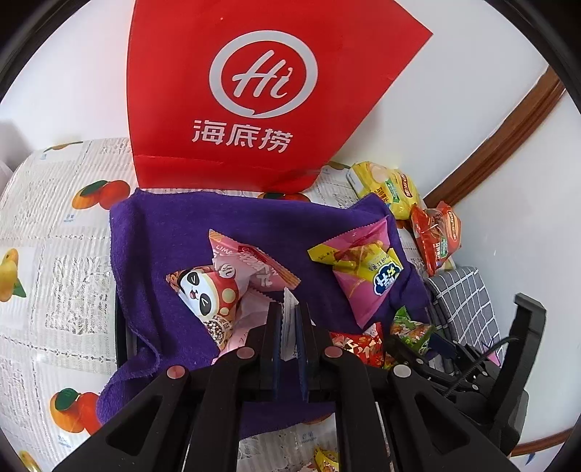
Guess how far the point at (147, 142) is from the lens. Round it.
17 centimeters

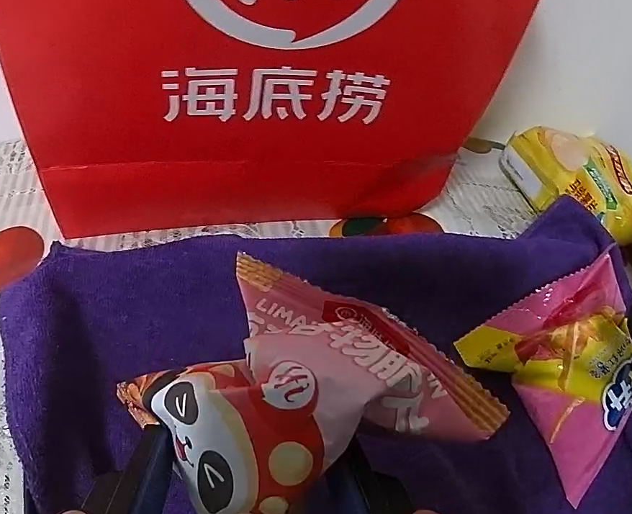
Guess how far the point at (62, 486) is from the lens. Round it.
12 centimeters

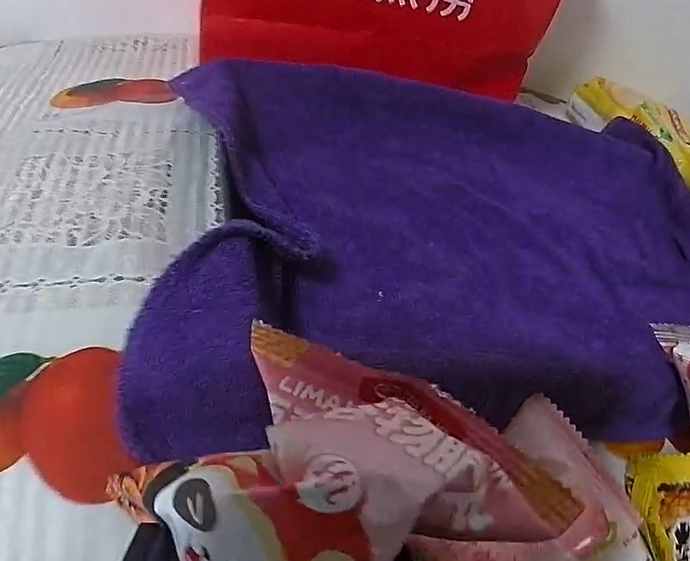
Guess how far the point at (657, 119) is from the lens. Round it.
39 centimeters

